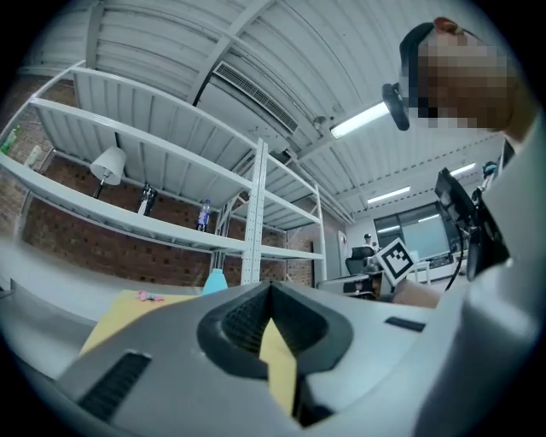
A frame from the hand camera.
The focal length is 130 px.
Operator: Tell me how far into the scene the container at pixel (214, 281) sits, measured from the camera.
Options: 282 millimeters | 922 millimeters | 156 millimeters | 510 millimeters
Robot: 282 millimeters
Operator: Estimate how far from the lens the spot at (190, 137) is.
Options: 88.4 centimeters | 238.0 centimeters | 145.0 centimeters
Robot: 88.4 centimeters
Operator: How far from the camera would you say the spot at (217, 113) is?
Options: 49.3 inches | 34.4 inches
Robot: 49.3 inches
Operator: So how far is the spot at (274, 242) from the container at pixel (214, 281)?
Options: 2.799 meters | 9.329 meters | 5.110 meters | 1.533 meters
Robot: 1.533 meters
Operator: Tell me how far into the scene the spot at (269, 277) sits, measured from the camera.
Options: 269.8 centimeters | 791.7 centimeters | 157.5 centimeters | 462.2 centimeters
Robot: 157.5 centimeters
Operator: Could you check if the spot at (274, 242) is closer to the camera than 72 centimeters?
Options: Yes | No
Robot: No
